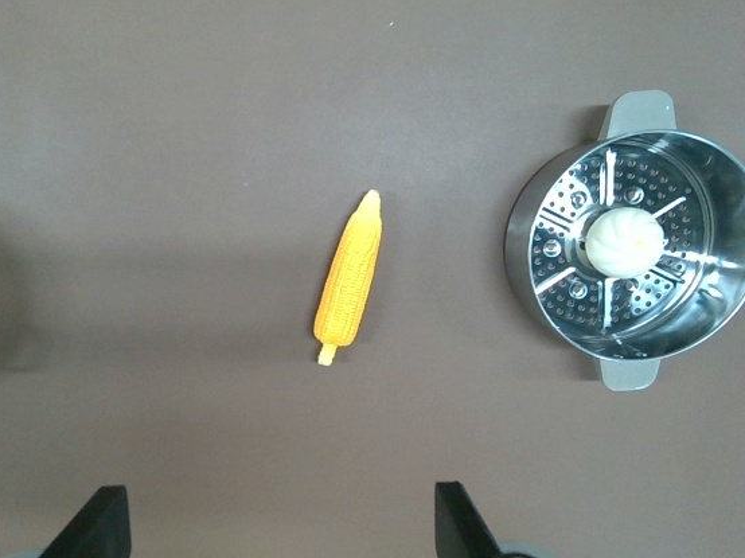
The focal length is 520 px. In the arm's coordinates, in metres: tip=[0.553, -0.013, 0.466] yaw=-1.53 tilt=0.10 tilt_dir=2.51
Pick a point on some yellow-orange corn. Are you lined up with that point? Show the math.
Yellow-orange corn: pixel (350, 284)
Spot straight below the gripper: (327, 279)
Gap right in the picture ≈ 0.026 m
Gap up in the picture ≈ -0.004 m
Picture right, in the arm's axes = (cos(yaw), sin(yaw)) = (cos(-1.53), sin(-1.53)) = (0.041, -0.999)
Picture up, in the arm's axes = (-sin(yaw), cos(yaw)) = (0.999, 0.041)
Move = gap right * picture right + gap up * picture up = 0.026 * (0.041, -0.999) + (-0.004) * (0.999, 0.041) = (-0.003, -0.026) m
Goal = tip + move = (0.553, -0.013) + (-0.003, -0.026) = (0.550, -0.039) m
Distance to move = sqrt((-0.003)^2 + (-0.026)^2) = 0.026 m
Lined up (within 0.02 m)? 0.026 >= 0.02, so no
